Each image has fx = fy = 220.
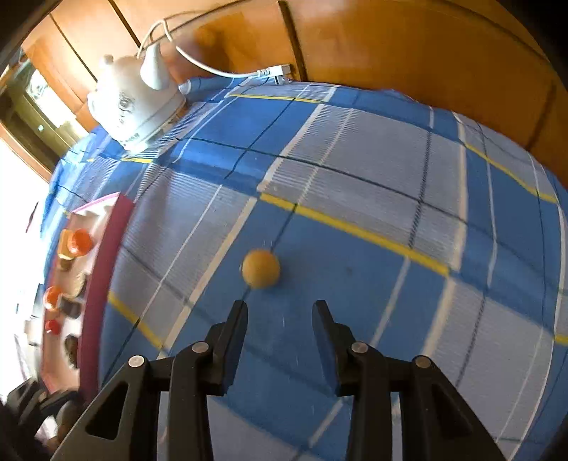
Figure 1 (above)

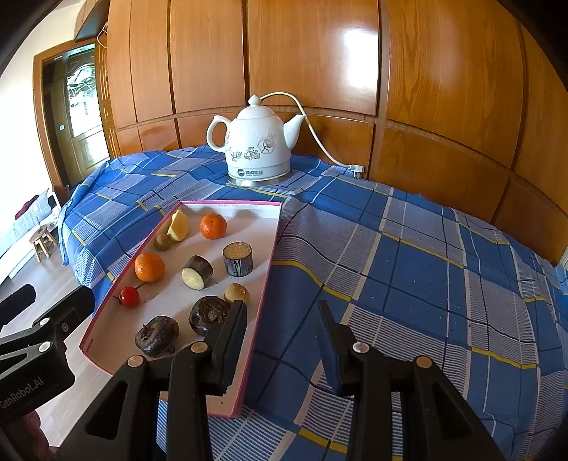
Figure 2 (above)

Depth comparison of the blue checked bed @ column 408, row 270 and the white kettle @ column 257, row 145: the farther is the white kettle.
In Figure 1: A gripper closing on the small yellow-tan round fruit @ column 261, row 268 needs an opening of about 2.7 cm.
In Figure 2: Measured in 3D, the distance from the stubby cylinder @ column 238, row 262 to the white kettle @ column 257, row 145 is 27.0 cm.
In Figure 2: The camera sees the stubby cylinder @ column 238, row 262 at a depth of 24.5 cm.
